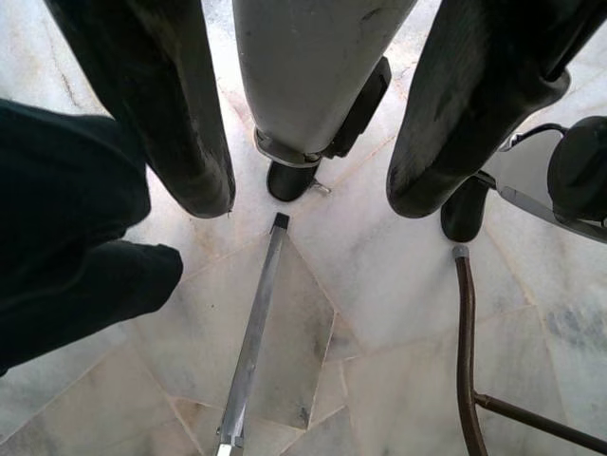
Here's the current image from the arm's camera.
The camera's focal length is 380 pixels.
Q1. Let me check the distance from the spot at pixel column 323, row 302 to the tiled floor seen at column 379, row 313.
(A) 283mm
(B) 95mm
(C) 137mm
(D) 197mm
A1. B

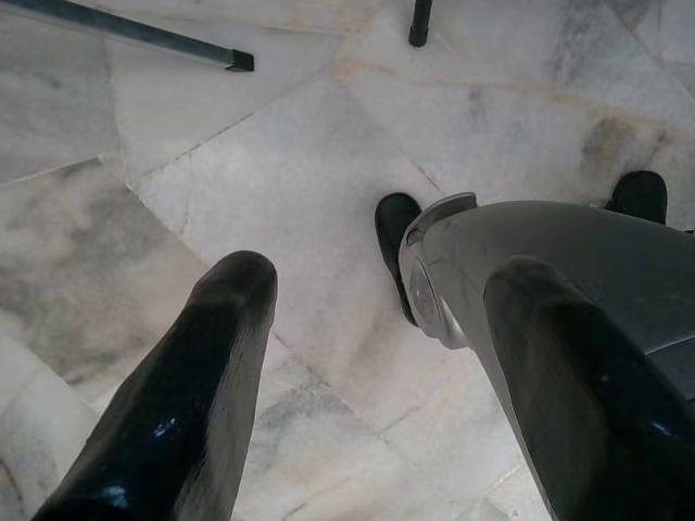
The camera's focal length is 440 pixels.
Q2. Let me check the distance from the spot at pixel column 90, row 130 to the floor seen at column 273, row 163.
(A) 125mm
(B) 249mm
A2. B

